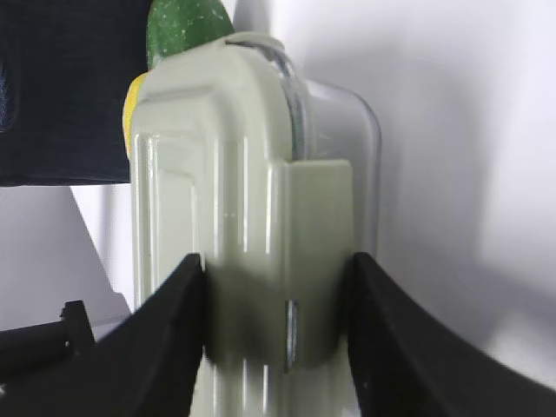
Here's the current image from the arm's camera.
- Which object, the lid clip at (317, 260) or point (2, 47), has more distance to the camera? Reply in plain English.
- That's point (2, 47).
